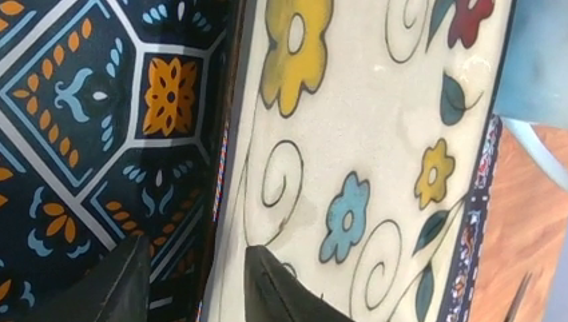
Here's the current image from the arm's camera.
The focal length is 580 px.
The surface at x=460, y=254 sits thirty-five centimetres from the camera.
Comparing the surface at x=225, y=110 and the surface at x=333, y=243, the smaller distance from the camera belongs to the surface at x=225, y=110.
Looking through the camera, the surface at x=112, y=225 is about fourteen centimetres away.
